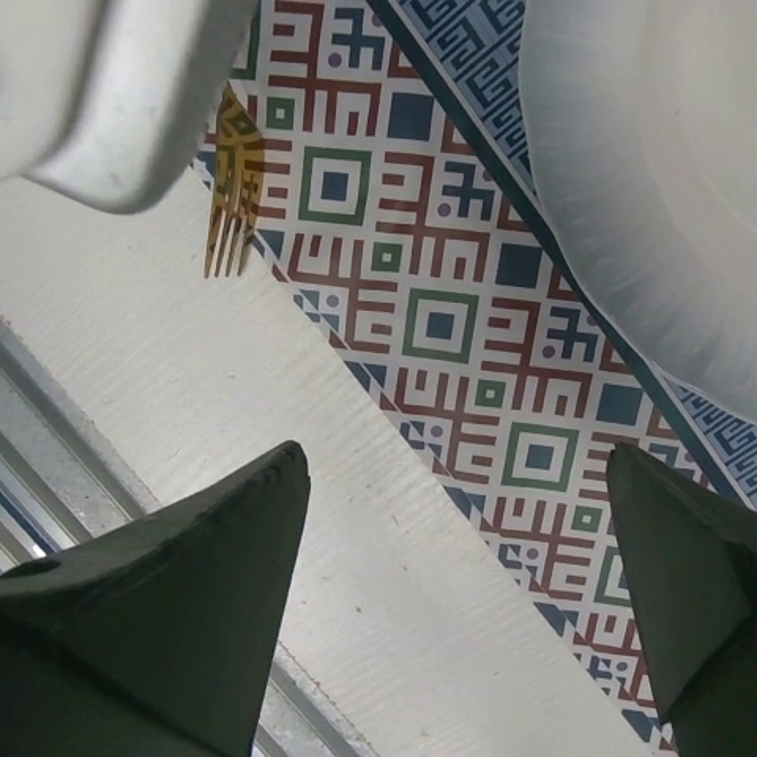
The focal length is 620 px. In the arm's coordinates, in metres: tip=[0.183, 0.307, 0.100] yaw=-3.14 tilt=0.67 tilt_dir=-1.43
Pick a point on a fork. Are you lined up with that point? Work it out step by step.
Fork: at (238, 137)
Where the gripper would land if lowered vertically: (485, 384)
Error right in the image ≈ -0.088 m
Error up in the image ≈ 0.087 m
Image right, in the arm's axes = (cos(yaw), sin(yaw)) = (cos(-3.14), sin(-3.14)) = (-1.000, -0.002)
Image up, in the arm's axes = (-sin(yaw), cos(yaw)) = (0.002, -1.000)
Move = error right × image right + error up × image up = -0.088 × (-1.000, -0.002) + 0.087 × (0.002, -1.000) = (0.088, -0.087) m
Goal = tip + move = (0.183, 0.307) + (0.088, -0.087) = (0.271, 0.220) m
Length of the move = √(0.088² + (-0.087)²) = 0.124 m
Lined up (within 0.02 m)? 0.124 ≥ 0.02, so no
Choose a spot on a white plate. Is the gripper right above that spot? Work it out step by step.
White plate: at (751, 161)
Where the gripper would land if lowered vertically: (485, 384)
Error right in the image ≈ 0.084 m
Error up in the image ≈ 0.077 m
Image right, in the arm's axes = (cos(yaw), sin(yaw)) = (cos(-3.14), sin(-3.14)) = (-1.000, -0.002)
Image up, in the arm's axes = (-sin(yaw), cos(yaw)) = (0.002, -1.000)
Move = error right × image right + error up × image up = 0.084 × (-1.000, -0.002) + 0.077 × (0.002, -1.000) = (-0.084, -0.077) m
Goal = tip + move = (0.183, 0.307) + (-0.084, -0.077) = (0.099, 0.230) m
Length of the move = √((-0.084)² + (-0.077)²) = 0.114 m
Lined up (within 0.02 m)? 0.114 ≥ 0.02, so no
